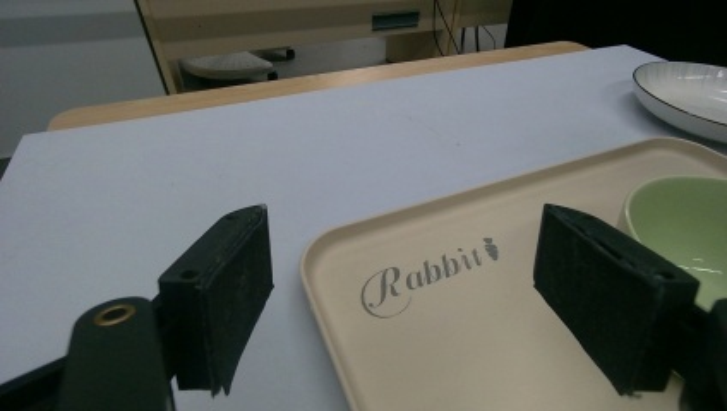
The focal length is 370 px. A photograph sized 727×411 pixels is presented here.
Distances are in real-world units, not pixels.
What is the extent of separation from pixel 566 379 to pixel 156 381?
0.197m

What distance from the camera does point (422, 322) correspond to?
0.679ft

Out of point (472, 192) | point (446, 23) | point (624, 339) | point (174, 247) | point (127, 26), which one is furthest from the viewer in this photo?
point (446, 23)

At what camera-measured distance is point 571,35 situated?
106.3cm

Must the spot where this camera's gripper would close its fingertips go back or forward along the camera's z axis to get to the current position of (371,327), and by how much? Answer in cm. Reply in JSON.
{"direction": "forward", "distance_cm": 9.0}

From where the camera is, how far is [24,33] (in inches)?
40.34

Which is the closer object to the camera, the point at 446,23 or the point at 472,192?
the point at 472,192

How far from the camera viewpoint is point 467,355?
0.632ft

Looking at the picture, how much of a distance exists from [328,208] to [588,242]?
213 millimetres

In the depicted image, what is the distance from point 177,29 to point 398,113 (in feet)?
3.767

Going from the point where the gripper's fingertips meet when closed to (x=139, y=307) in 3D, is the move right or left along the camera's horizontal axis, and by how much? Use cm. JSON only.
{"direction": "left", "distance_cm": 4.9}

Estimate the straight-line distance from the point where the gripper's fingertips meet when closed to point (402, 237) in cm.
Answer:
14.3

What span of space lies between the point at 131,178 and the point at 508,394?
0.310 meters

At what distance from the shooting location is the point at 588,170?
0.320 metres

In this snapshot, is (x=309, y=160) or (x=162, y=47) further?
(x=162, y=47)

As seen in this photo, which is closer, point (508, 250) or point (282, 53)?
point (508, 250)

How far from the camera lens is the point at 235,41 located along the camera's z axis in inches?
51.48

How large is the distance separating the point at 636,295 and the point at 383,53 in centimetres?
231.0

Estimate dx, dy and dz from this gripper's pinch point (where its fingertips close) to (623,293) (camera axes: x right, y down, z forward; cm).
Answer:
(4.1, 1.0, -4.1)

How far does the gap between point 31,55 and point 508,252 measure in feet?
4.575

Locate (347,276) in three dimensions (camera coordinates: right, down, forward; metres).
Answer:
(-0.010, 0.044, 0.229)

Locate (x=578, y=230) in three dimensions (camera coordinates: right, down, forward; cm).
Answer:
(5.0, 0.6, 8.6)

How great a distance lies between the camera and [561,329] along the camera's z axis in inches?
8.08

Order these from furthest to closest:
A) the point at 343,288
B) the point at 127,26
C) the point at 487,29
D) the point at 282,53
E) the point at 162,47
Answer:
the point at 282,53 > the point at 487,29 > the point at 162,47 > the point at 127,26 > the point at 343,288

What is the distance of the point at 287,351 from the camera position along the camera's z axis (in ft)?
0.635

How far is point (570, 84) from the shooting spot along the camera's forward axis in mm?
465

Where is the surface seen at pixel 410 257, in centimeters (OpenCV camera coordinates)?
(3.0, 3.4, 24.2)
